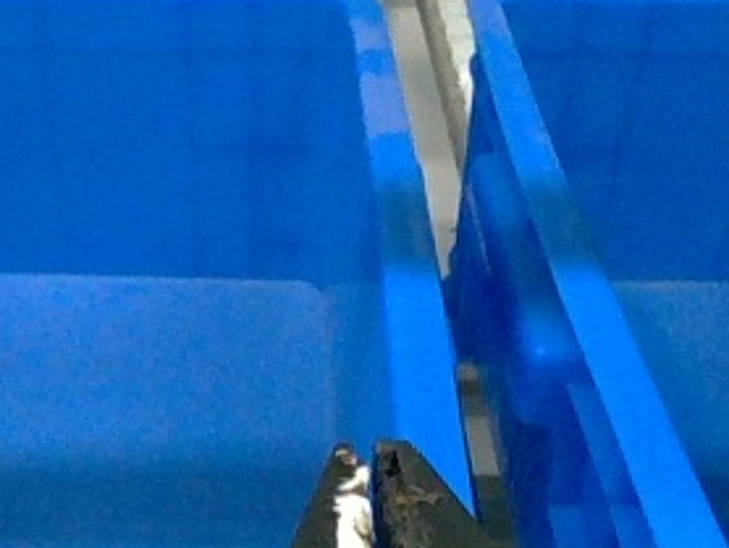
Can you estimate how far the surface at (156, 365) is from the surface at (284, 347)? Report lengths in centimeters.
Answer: That's roughly 6 cm.
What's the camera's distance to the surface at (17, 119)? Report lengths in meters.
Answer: Around 0.45 m.
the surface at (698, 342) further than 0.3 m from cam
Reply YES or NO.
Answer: YES
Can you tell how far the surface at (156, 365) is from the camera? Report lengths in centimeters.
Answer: Around 47 cm.
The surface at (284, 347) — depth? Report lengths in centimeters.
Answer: 48 cm, roughly.
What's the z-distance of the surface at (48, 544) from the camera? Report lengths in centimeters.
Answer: 40 cm from the camera.
